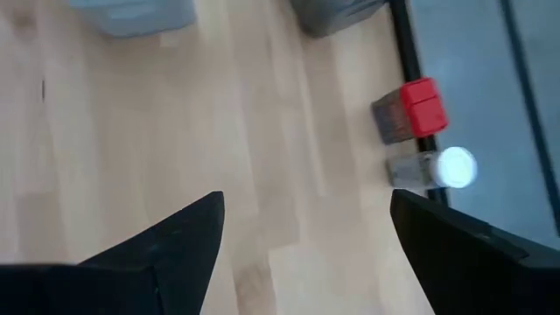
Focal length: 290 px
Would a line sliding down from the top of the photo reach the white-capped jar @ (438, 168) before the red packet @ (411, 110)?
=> No.
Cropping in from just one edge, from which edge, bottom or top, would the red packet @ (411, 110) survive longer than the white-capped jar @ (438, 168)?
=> Bottom.
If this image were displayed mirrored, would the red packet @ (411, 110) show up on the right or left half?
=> Left.
